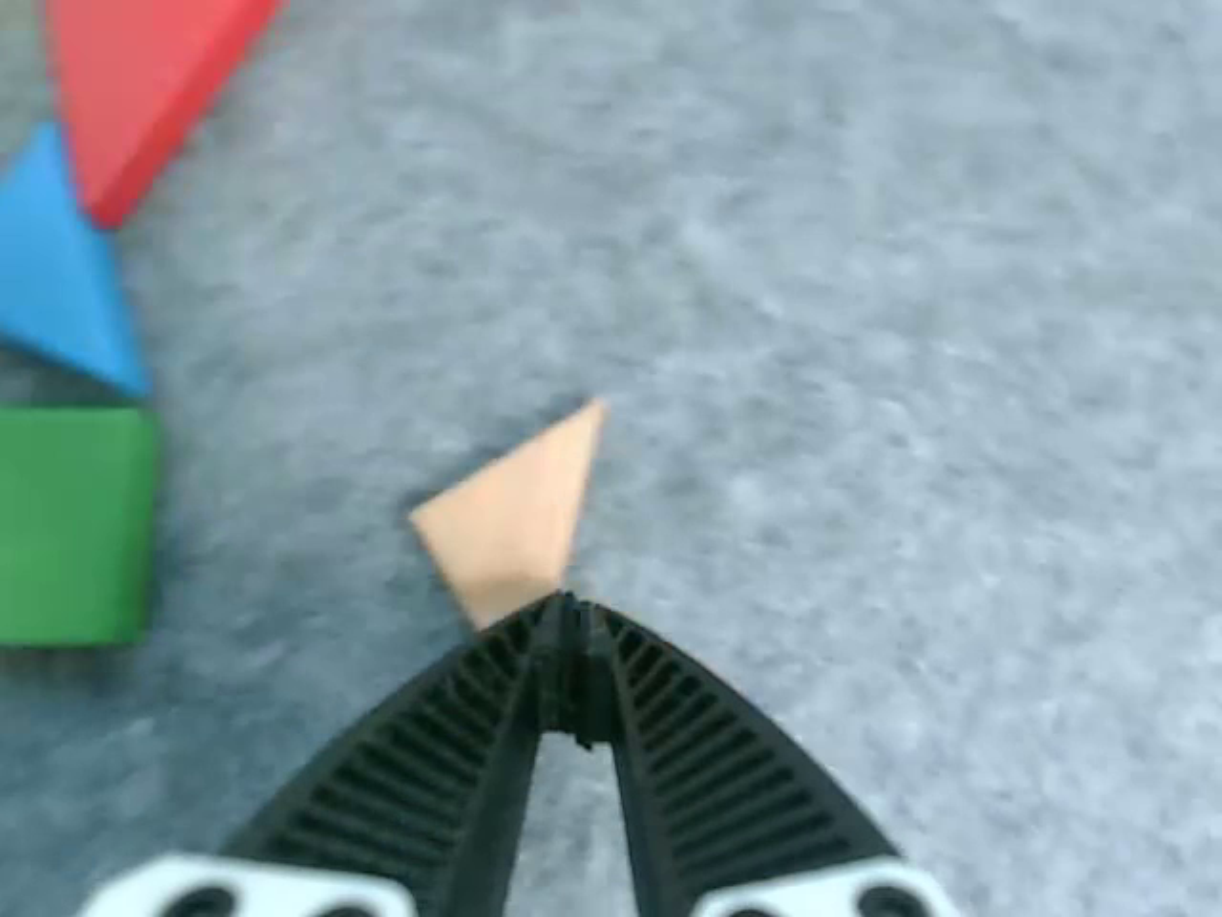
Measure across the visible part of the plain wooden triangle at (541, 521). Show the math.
True size ≈ 1.8 cm
Edges: (503, 457), (566, 562)
Apparent size = sqrt((566 - 503)^2 + (562 - 457)^2) = 122 px
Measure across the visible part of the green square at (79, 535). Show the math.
True size ≈ 3.5 cm
Edges: (79, 409), (79, 644)
Apparent size = 644 - 409 = 235 px
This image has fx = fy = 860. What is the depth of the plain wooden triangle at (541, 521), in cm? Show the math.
Depth = focal length * true size / apparent size = 860 * 1.8 / 122 = 12.7 cm
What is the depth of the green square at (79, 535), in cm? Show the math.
Depth = focal length * true size / apparent size = 860 * 3.5 / 235 = 12.8 cm
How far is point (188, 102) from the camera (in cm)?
14.1
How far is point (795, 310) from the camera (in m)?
0.145
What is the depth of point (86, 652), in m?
0.133
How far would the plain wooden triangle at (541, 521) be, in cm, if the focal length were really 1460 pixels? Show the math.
Depth = focal length * true size / apparent size = 1460 * 1.8 / 122 = 21.5 cm
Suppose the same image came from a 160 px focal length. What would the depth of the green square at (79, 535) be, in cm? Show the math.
Depth = focal length * true size / apparent size = 160 * 3.5 / 235 = 2.4 cm
